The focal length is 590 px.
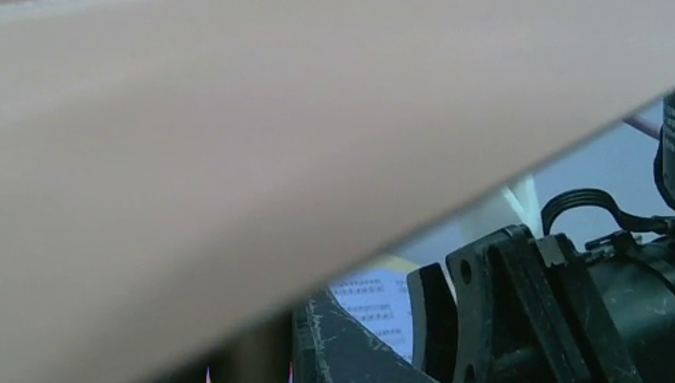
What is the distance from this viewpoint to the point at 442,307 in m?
0.238

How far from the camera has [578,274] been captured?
0.192 metres

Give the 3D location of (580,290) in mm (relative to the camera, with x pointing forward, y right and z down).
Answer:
(189, 74, 30)

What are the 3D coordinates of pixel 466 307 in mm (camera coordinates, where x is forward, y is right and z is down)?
(197, 41, 37)

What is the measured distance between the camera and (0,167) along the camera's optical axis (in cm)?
7.5

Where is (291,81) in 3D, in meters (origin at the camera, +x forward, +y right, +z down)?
(0.101, -0.008, -0.019)

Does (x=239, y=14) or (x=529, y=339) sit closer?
(x=239, y=14)

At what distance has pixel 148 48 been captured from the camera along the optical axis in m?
0.094

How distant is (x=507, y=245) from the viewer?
7.51 inches

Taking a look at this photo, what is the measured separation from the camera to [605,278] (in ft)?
0.712

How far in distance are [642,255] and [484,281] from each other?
72mm

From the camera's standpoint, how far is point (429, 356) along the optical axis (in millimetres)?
231

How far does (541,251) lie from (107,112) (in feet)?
0.486

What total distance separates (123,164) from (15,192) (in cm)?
1.5

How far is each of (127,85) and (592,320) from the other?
157mm

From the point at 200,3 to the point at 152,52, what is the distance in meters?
0.016

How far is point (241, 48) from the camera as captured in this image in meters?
0.101

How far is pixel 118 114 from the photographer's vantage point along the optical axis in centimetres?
8.6

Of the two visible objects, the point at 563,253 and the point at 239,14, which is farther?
the point at 563,253

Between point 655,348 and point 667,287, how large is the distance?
0.023 m
